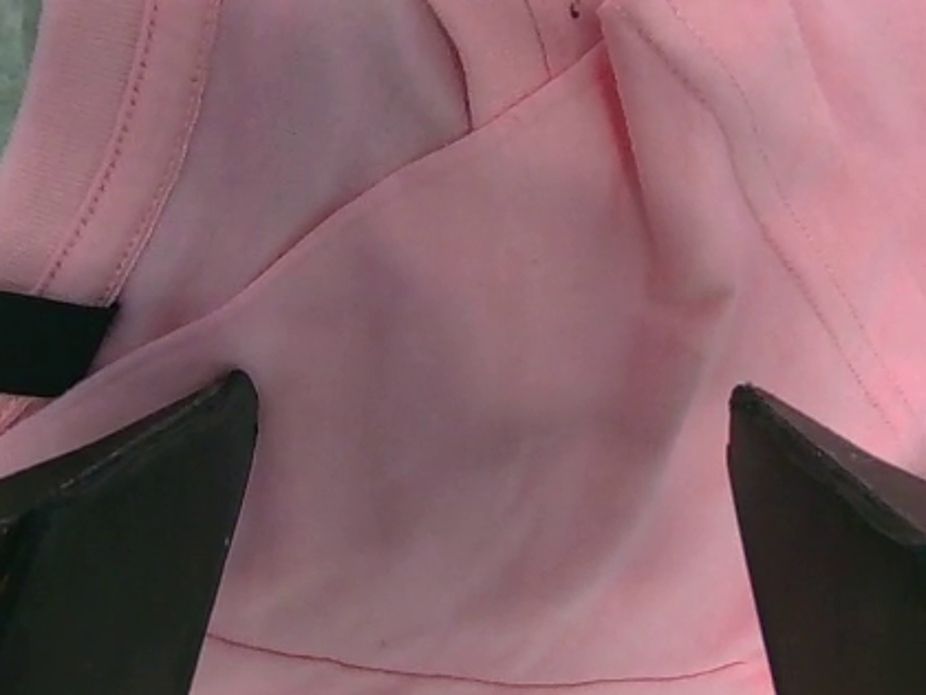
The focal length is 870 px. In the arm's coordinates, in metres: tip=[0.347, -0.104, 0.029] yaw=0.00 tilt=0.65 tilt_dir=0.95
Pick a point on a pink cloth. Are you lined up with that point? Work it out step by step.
Pink cloth: pixel (508, 107)
Going straight down, the gripper lands at: (450, 357)
Gap right in the image ≈ 0.011 m
Gap up in the image ≈ 0.048 m
Image right, in the arm's axes = (cos(yaw), sin(yaw)) = (cos(0.00), sin(0.00)) = (1.000, 0.000)
Image up, in the arm's axes = (-sin(yaw), cos(yaw)) = (0.000, 1.000)
Move = gap right * image right + gap up * image up = 0.011 * (1.000, 0.000) + 0.048 * (0.000, 1.000) = (0.011, 0.048) m
Goal = tip + move = (0.347, -0.104) + (0.011, 0.048) = (0.358, -0.056) m
Distance to move = sqrt(0.011^2 + 0.048^2) = 0.049 m
Lined up (within 0.02 m)? 0.049 >= 0.02, so no
